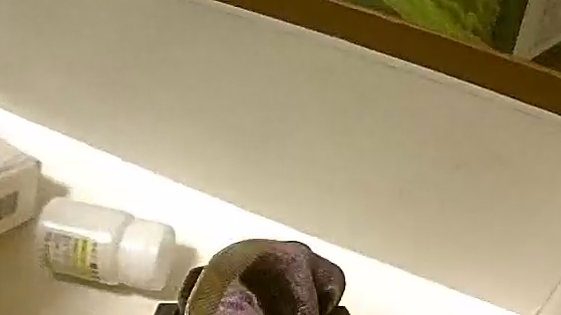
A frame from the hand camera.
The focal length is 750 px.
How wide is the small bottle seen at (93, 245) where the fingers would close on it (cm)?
My estimate is 2.8 cm.
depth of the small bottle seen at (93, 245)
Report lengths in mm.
It's roughly 270 mm from the lens.
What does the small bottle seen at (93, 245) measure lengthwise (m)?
About 0.053 m.
